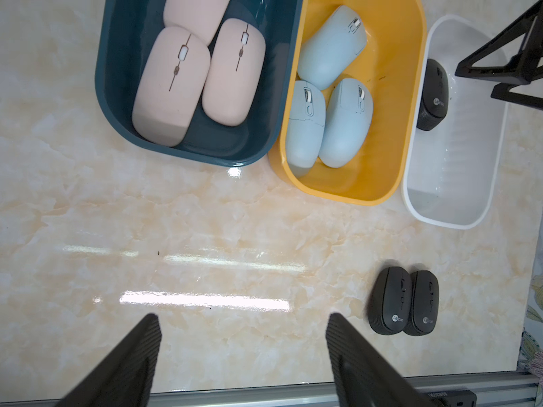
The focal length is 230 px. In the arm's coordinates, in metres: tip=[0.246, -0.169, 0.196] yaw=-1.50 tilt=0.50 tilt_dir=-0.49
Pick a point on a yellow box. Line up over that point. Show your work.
Yellow box: pixel (387, 65)
Spot straight below the gripper: (201, 236)
Error right in the image ≈ 0.249 m
Error up in the image ≈ 0.209 m
Image right, in the arm's axes = (cos(yaw), sin(yaw)) = (cos(-1.50), sin(-1.50)) = (0.071, -0.997)
Image up, in the arm's axes = (-sin(yaw), cos(yaw)) = (0.997, 0.071)
Move = error right · image right + error up · image up = 0.249 · (0.071, -0.997) + 0.209 · (0.997, 0.071) = (0.226, -0.233) m
New position = tip + move = (0.246, -0.169) + (0.226, -0.233) = (0.472, -0.402) m
Length of the move = √(0.226² + (-0.233)²) = 0.325 m
Lined up already (within 0.02 m)? 0.325 ≥ 0.02, so no
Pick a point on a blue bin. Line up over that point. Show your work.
Blue bin: pixel (219, 144)
Spot straight below the gripper: (201, 236)
Error right in the image ≈ 0.022 m
Error up in the image ≈ 0.103 m
Image right, in the arm's axes = (cos(yaw), sin(yaw)) = (cos(-1.50), sin(-1.50)) = (0.071, -0.997)
Image up, in the arm's axes = (-sin(yaw), cos(yaw)) = (0.997, 0.071)
Move = error right · image right + error up · image up = 0.022 · (0.071, -0.997) + 0.103 · (0.997, 0.071) = (0.104, -0.015) m
New position = tip + move = (0.246, -0.169) + (0.104, -0.015) = (0.350, -0.184) m
Length of the move = √(0.104² + (-0.015)²) = 0.105 m
Lined up already (within 0.02 m)? 0.105 ≥ 0.02, so no
